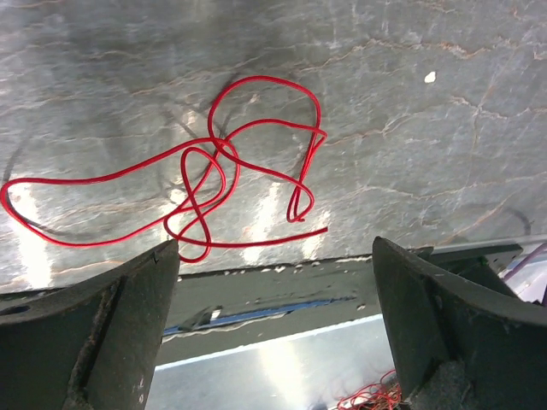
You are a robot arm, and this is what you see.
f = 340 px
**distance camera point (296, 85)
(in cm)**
The camera is 15.1 centimetres from point (296, 85).

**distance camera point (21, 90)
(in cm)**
The camera is 11.4 centimetres from point (21, 90).

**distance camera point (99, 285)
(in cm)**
The camera is 9.3 centimetres from point (99, 285).

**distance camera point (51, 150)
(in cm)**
The camera is 13.1 centimetres from point (51, 150).

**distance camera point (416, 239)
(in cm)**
The camera is 30.4 centimetres from point (416, 239).

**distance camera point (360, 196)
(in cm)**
The camera is 22.7 centimetres from point (360, 196).

